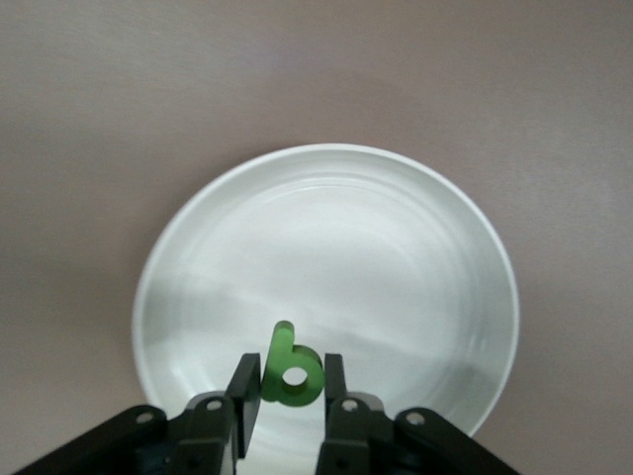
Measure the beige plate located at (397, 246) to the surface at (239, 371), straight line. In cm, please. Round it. Close to 11 cm.
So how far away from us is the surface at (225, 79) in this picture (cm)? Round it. I'd estimate 19 cm.
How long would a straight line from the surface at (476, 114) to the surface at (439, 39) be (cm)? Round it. 4 cm
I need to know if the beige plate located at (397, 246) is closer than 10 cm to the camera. Nope.
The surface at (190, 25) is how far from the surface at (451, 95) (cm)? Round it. Around 14 cm.
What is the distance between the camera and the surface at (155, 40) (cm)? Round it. The camera is 19 cm from the surface at (155, 40).
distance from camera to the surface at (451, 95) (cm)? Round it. Around 20 cm.
